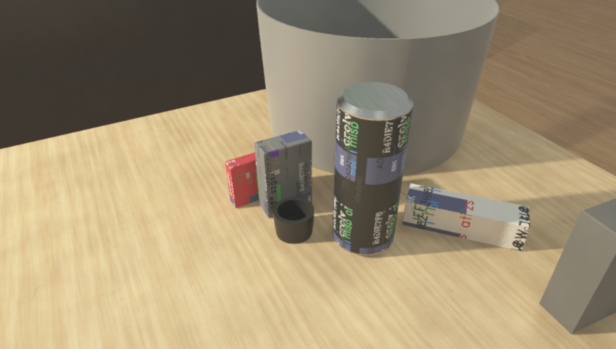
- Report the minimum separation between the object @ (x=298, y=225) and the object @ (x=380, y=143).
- roughly 1.6 cm
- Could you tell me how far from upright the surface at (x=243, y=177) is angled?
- roughly 0°
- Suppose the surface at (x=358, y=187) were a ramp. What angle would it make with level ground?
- roughly 90°
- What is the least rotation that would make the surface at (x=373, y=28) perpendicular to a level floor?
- roughly 3°
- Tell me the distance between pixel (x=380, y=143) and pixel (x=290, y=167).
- roughly 10.8 cm
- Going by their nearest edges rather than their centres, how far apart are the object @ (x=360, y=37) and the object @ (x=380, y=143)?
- roughly 5.3 cm
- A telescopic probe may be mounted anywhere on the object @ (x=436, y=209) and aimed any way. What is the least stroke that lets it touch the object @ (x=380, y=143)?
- roughly 1.2 cm
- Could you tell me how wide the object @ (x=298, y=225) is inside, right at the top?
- roughly 2.7 cm
